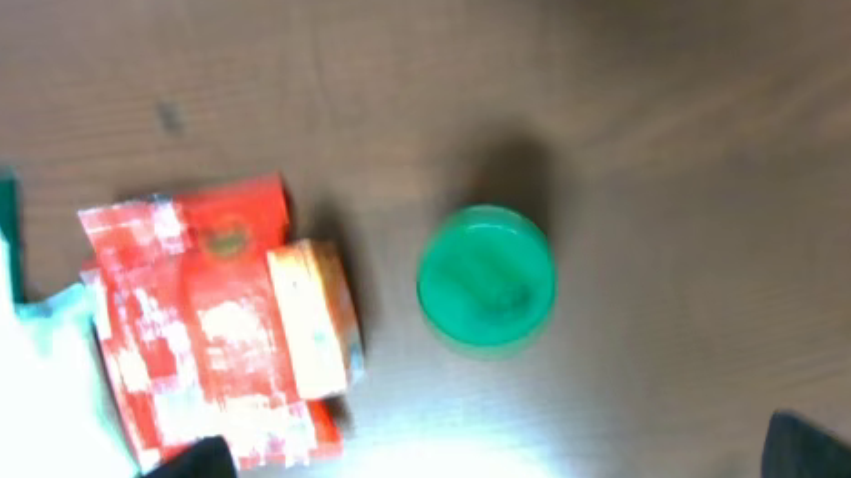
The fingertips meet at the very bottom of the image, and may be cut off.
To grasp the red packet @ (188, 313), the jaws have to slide left.
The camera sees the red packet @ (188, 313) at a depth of 12.7 inches.
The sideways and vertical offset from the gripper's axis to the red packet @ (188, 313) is 6.5 inches to the left and 3.6 inches down.
